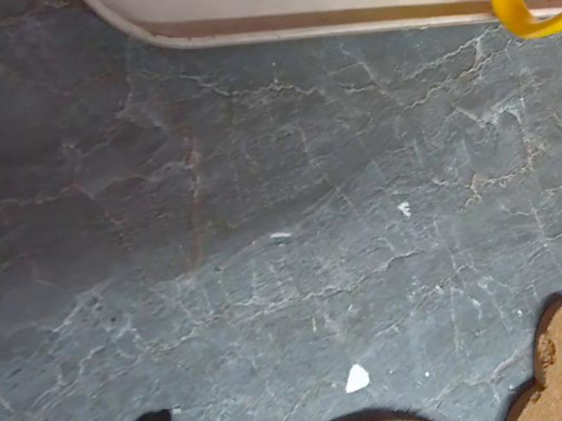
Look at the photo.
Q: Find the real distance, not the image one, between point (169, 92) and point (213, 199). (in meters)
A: 0.037
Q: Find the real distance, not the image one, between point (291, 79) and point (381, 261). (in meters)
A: 0.072
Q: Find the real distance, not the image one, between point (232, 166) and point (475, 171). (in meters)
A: 0.098
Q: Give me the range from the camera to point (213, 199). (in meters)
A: 0.211
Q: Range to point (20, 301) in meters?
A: 0.200
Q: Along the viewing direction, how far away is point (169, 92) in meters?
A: 0.209
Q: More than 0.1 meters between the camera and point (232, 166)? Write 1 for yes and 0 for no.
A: 1
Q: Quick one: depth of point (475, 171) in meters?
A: 0.232
